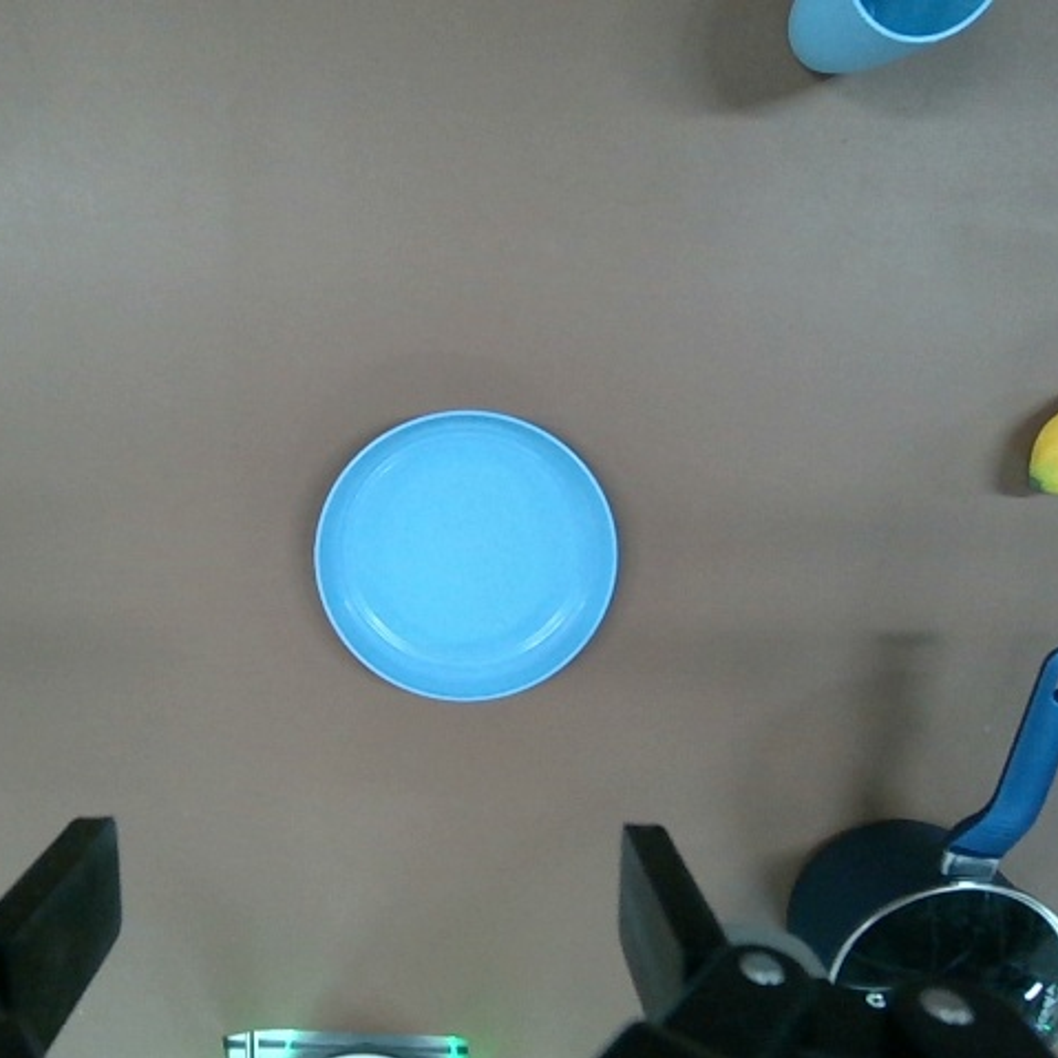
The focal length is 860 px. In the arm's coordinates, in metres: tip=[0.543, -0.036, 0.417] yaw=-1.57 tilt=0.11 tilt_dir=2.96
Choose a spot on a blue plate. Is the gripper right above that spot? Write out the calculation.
Blue plate: pixel (464, 535)
Where the gripper would land: (423, 487)
Offset right in the picture: about 0.027 m
Offset up in the picture: about -0.034 m
Picture right, in the arm's axes = (cos(yaw), sin(yaw)) = (cos(-1.57), sin(-1.57)) = (0.001, -1.000)
Picture up, in the arm's axes = (-sin(yaw), cos(yaw)) = (1.000, 0.001)
Move = offset right * picture right + offset up * picture up = 0.027 * (0.001, -1.000) + (-0.034) * (1.000, 0.001) = (-0.034, -0.027) m
Target = tip + move = (0.543, -0.036) + (-0.034, -0.027) = (0.509, -0.063) m
Distance to move = sqrt((-0.034)^2 + (-0.027)^2) = 0.043 m
Lined up (within 0.02 m)? 0.043 >= 0.02, so no
